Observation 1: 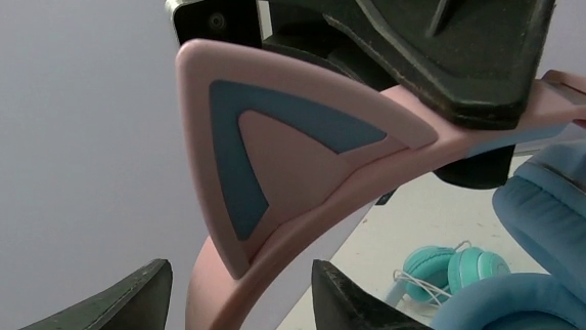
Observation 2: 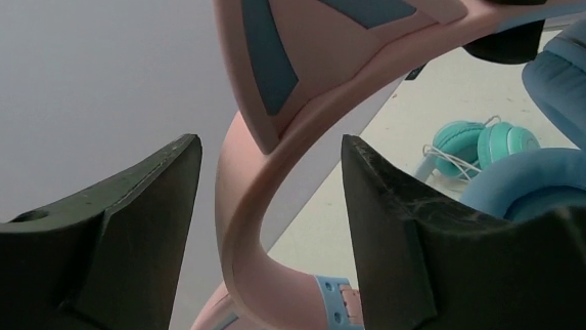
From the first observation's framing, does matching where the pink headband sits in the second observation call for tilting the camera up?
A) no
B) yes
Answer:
A) no
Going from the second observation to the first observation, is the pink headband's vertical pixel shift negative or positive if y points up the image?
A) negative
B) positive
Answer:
A) negative
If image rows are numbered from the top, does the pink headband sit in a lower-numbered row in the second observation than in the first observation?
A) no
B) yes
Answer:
B) yes
